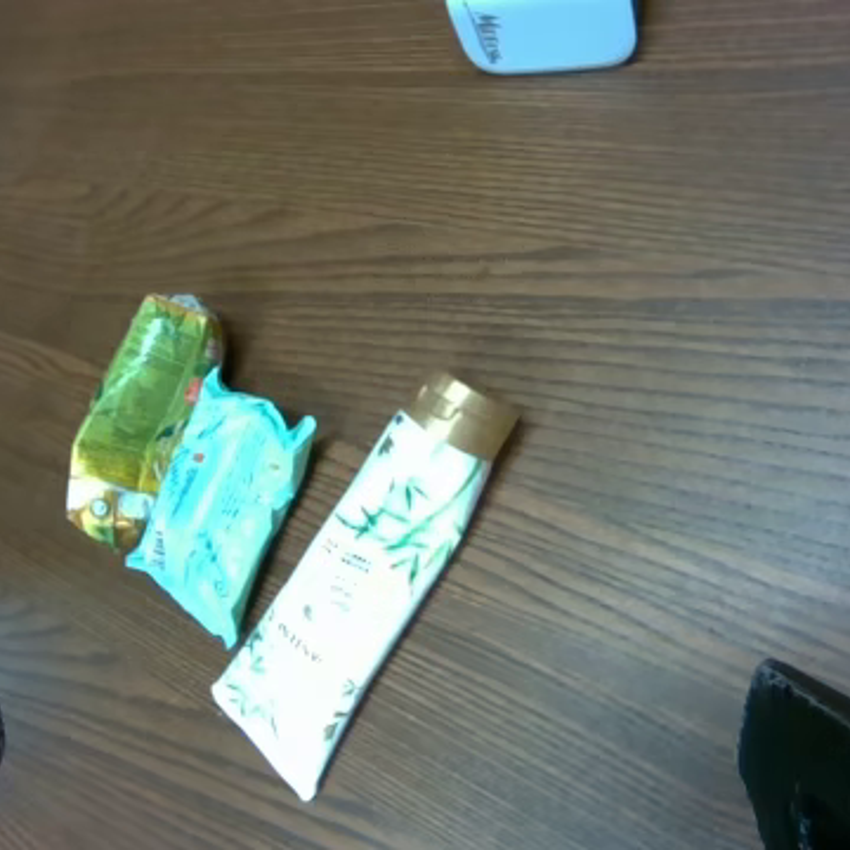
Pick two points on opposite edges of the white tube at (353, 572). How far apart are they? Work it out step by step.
Physical size: about 5.7 cm
Edges: (309, 547), (415, 608)
Size in pixels = sqrt((415 - 309)^2 + (608 - 547)^2) = 122 px
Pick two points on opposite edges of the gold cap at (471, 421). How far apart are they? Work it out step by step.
Physical size: about 4.5 cm
Edges: (418, 394), (507, 439)
Size in pixels = sqrt((507 - 418)^2 + (439 - 394)^2) = 100 px
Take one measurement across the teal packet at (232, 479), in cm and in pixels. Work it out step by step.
Physical size: about 12.1 cm
Edges: (179, 603), (267, 402)
Size in pixels = sqrt((267 - 179)^2 + (603 - 402)^2) = 219 px
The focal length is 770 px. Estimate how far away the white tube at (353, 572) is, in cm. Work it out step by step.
Distance = focal length * physical size / size in pixels = 770 * 5.7 / 122 = 36.0 cm
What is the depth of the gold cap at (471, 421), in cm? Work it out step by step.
Distance = focal length * physical size / size in pixels = 770 * 4.5 / 100 = 34.6 cm
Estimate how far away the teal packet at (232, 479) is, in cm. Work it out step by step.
Distance = focal length * physical size / size in pixels = 770 * 12.1 / 219 = 42.5 cm
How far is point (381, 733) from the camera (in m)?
0.364
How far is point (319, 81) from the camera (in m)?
0.475
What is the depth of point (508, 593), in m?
0.350
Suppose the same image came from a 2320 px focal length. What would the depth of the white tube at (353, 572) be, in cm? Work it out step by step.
Distance = focal length * physical size / size in pixels = 2320 * 5.7 / 122 = 108.4 cm
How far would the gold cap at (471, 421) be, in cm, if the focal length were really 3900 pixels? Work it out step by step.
Distance = focal length * physical size / size in pixels = 3900 * 4.5 / 100 = 175.5 cm
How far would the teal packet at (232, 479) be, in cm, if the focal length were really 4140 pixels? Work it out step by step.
Distance = focal length * physical size / size in pixels = 4140 * 12.1 / 219 = 228.7 cm
